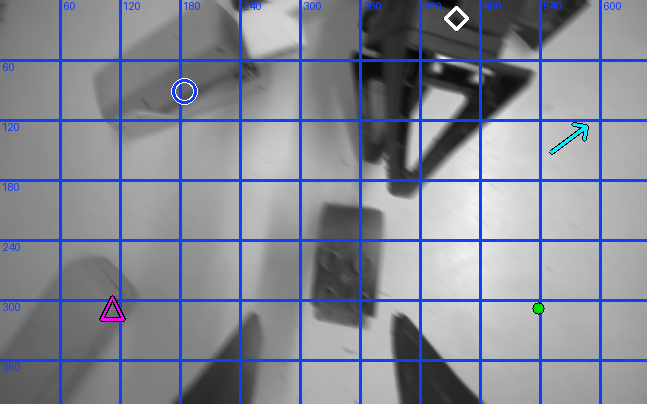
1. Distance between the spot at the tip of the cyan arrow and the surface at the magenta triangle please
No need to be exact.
~43 centimetres.
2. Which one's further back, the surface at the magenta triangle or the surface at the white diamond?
The surface at the magenta triangle.
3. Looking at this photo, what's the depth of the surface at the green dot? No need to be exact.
~18 centimetres.
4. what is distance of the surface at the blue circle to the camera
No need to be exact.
~19 centimetres.
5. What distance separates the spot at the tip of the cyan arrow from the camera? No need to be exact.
~18 centimetres.
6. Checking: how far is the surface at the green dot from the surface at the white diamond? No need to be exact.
~21 centimetres.
